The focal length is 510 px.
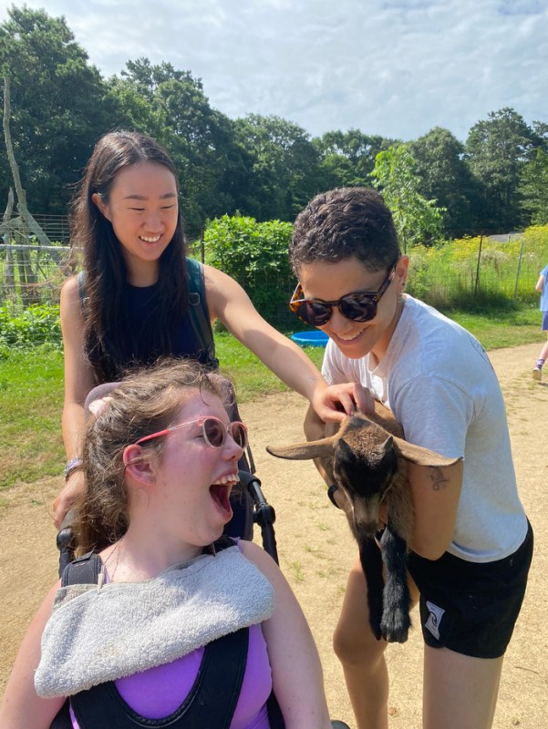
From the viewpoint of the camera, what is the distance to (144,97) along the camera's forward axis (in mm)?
52562

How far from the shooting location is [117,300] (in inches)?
90.4

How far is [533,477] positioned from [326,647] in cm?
309

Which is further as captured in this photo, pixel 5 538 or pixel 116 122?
pixel 116 122

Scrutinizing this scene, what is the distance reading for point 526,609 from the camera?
3404 millimetres

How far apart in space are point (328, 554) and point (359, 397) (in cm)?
241

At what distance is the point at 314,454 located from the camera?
6.61ft

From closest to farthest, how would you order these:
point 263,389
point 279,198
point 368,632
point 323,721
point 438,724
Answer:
point 323,721, point 438,724, point 368,632, point 263,389, point 279,198

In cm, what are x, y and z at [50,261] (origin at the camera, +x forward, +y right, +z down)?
(1112, -483, -222)

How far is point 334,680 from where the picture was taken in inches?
114

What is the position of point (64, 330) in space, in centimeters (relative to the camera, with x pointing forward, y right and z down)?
(236, -96, -16)

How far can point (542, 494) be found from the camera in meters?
4.77

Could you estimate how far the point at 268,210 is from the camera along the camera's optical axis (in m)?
49.7

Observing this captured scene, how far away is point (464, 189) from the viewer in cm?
5291

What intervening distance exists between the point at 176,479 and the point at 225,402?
18.7 inches

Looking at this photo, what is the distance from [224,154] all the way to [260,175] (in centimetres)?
407

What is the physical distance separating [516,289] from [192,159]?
3846 centimetres

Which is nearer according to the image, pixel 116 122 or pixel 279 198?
pixel 116 122

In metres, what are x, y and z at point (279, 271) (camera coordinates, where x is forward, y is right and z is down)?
(12.41, 0.13, -2.26)

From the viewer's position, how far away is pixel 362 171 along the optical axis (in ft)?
207

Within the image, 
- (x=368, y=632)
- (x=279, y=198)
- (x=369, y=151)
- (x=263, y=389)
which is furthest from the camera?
(x=369, y=151)

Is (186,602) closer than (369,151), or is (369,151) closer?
(186,602)

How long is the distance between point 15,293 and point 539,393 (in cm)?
1002
